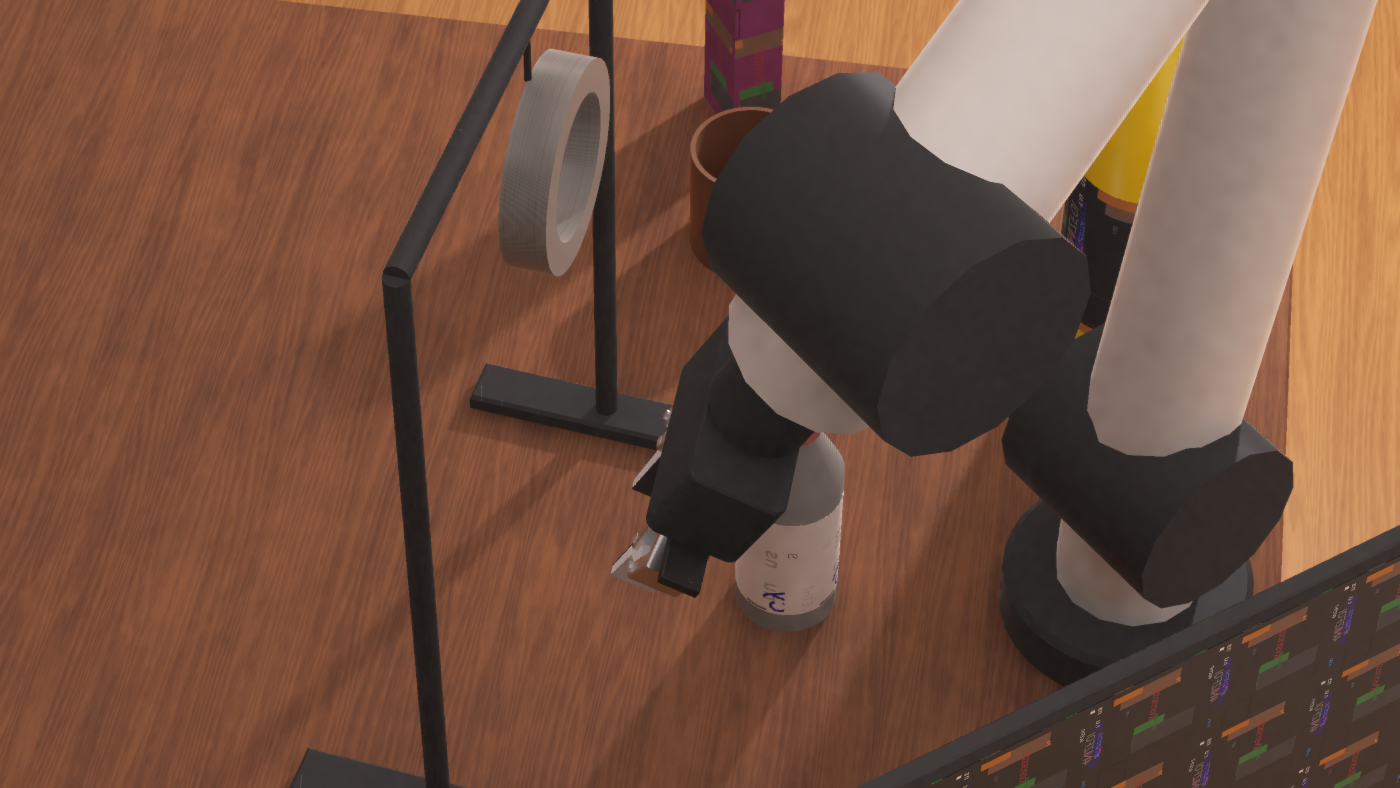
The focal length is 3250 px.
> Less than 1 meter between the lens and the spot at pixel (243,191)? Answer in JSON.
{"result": false}
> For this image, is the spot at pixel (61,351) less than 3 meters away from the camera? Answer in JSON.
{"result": true}
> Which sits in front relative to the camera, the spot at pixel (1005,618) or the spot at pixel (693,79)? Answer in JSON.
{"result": "spot at pixel (1005,618)"}
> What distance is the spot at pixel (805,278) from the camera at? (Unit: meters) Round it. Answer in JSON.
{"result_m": 1.2}
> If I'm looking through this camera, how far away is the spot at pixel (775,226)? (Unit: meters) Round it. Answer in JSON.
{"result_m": 1.3}
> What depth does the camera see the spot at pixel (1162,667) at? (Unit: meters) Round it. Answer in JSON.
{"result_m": 1.3}
